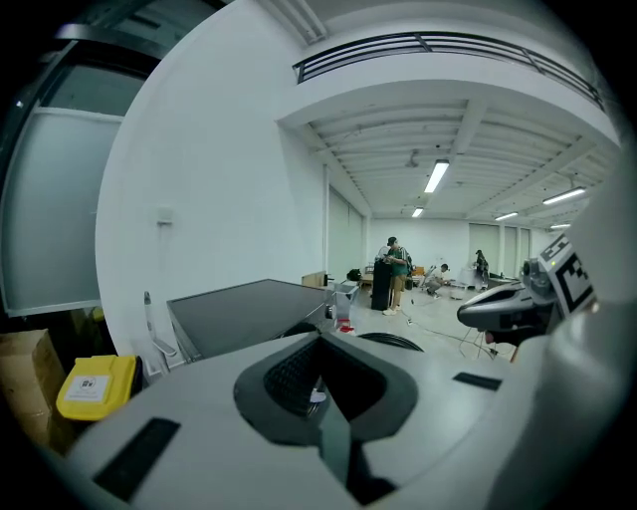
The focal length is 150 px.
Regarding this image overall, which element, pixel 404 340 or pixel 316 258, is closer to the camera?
pixel 404 340

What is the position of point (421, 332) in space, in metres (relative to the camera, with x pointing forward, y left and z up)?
(2.145, -1.830, -1.277)

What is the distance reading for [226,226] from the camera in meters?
0.938

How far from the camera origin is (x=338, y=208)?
131.87 inches

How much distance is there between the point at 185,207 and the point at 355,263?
16.119 ft

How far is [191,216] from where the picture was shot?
72.0 cm

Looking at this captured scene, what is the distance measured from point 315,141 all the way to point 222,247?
182.4 cm

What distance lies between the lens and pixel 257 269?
3.979ft

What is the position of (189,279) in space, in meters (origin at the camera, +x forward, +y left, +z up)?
(0.731, 0.749, -0.122)

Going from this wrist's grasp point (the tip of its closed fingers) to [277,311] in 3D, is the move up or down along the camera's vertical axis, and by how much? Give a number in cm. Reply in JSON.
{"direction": "down", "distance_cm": 12.4}

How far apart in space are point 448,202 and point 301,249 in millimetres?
4926

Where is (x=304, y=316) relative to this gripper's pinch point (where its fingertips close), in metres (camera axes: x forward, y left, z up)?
(0.347, 0.046, -0.129)

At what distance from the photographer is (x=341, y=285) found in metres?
2.304

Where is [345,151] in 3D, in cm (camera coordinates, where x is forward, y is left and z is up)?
(213.6, -48.7, 175.7)

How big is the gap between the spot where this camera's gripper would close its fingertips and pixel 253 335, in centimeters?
31.2

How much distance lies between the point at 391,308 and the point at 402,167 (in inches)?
115.77

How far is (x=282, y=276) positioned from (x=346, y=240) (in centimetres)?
284.4

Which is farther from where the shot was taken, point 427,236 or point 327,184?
point 427,236

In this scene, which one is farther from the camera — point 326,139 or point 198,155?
point 326,139

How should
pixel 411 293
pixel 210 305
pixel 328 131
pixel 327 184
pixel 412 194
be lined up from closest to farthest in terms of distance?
pixel 210 305
pixel 328 131
pixel 327 184
pixel 412 194
pixel 411 293

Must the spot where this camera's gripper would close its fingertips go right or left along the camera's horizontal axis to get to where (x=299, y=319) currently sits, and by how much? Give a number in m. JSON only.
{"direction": "left", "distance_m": 0.060}

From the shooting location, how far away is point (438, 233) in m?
4.899

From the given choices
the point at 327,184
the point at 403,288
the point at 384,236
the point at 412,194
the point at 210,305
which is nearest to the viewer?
the point at 210,305

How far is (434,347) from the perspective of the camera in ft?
5.557

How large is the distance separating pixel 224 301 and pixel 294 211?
1301 millimetres

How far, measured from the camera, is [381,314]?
9.782 ft

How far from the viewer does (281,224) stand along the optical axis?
1449 millimetres
